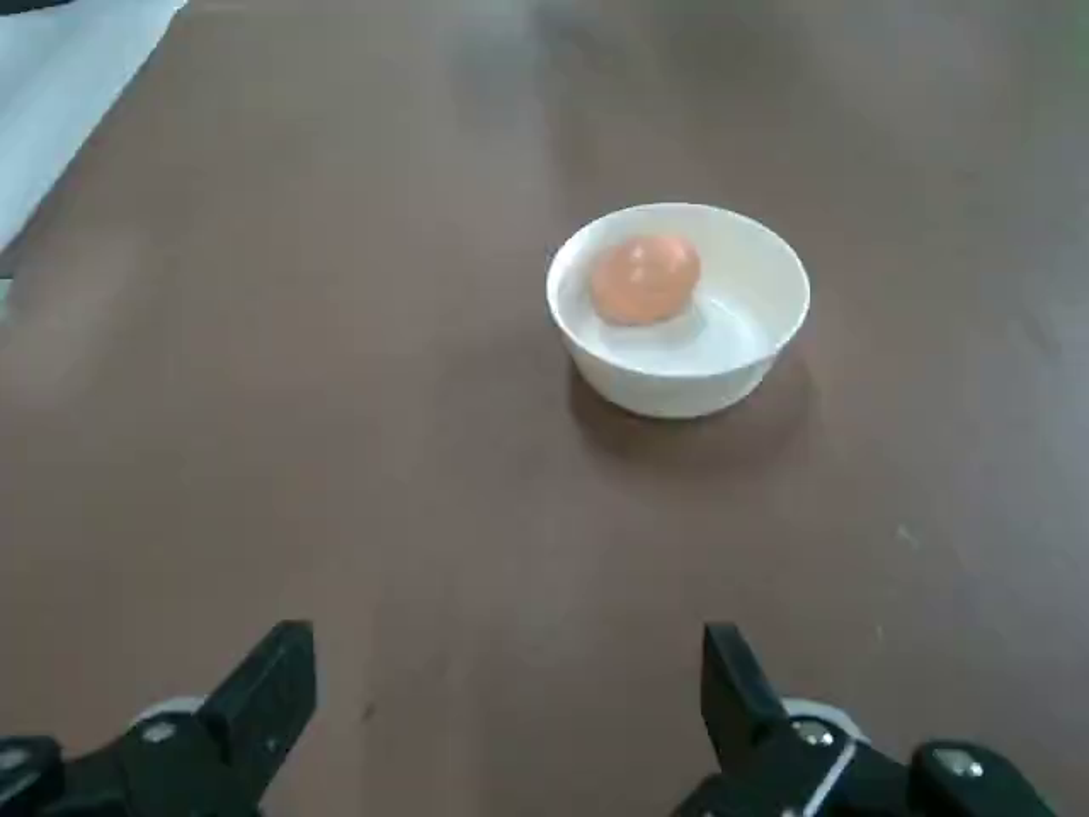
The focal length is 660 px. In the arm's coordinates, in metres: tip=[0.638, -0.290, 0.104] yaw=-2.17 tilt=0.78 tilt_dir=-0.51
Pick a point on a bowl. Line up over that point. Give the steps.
Bowl: at (727, 327)
Spot straight below the gripper: (554, 732)
Error right in the picture ≈ 0.091 m
Error up in the picture ≈ 0.192 m
Picture right, in the arm's axes = (cos(yaw), sin(yaw)) = (cos(-2.17), sin(-2.17)) = (-0.564, -0.826)
Picture up, in the arm's axes = (-sin(yaw), cos(yaw)) = (0.826, -0.564)
Move = error right × picture right + error up × picture up = 0.091 × (-0.564, -0.826) + 0.192 × (0.826, -0.564) = (0.107, -0.183) m
Goal = tip + move = (0.638, -0.290) + (0.107, -0.183) = (0.745, -0.473) m
Length of the move = √(0.107² + (-0.183)²) = 0.212 m
Lined up to begin with (within 0.02 m)? 0.212 ≥ 0.02, so no
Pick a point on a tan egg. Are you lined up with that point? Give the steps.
Tan egg: at (644, 279)
Spot straight below the gripper: (554, 732)
Error right in the picture ≈ 0.048 m
Error up in the picture ≈ 0.205 m
Picture right, in the arm's axes = (cos(yaw), sin(yaw)) = (cos(-2.17), sin(-2.17)) = (-0.564, -0.826)
Picture up, in the arm's axes = (-sin(yaw), cos(yaw)) = (0.826, -0.564)
Move = error right × picture right + error up × picture up = 0.048 × (-0.564, -0.826) + 0.205 × (0.826, -0.564) = (0.142, -0.155) m
Goal = tip + move = (0.638, -0.290) + (0.142, -0.155) = (0.780, -0.445) m
Length of the move = √(0.142² + (-0.155)²) = 0.210 m
Lined up (within 0.02 m)? 0.210 ≥ 0.02, so no
